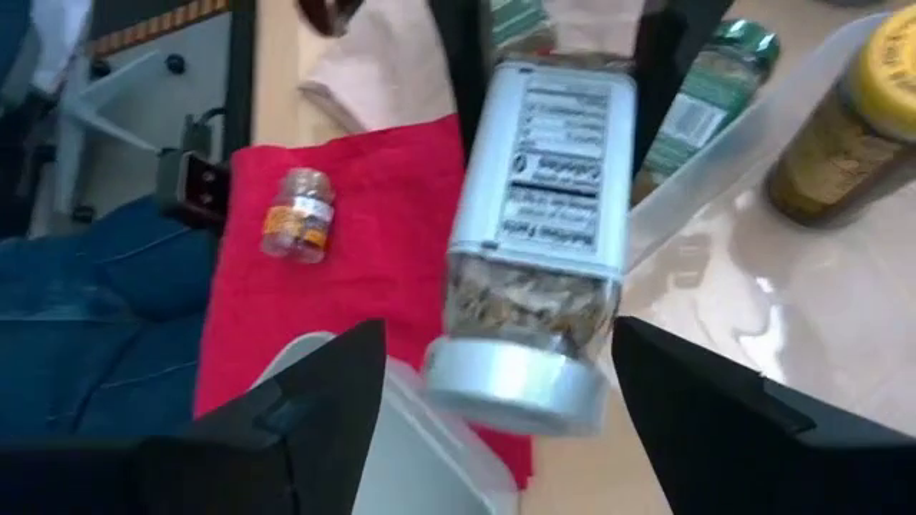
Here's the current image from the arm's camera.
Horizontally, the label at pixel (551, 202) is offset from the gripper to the right.
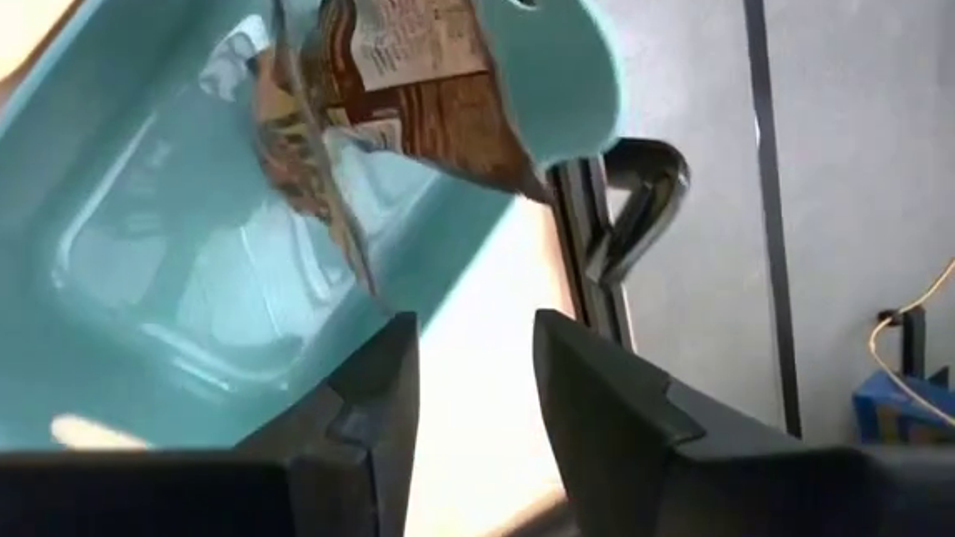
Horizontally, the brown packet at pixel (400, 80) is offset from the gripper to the left.
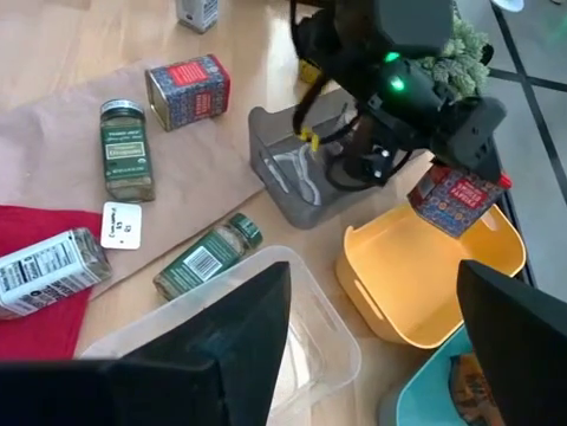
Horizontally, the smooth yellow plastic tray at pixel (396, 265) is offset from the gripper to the right.
